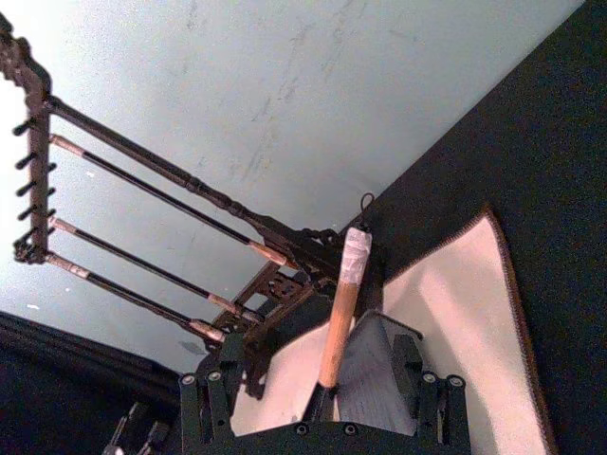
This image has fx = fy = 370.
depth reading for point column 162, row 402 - 41.9 in
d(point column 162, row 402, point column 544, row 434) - 43.5 in
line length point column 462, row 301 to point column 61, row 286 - 35.3 in
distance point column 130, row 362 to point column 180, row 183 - 37.4 in
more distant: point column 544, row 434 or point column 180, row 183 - point column 180, row 183
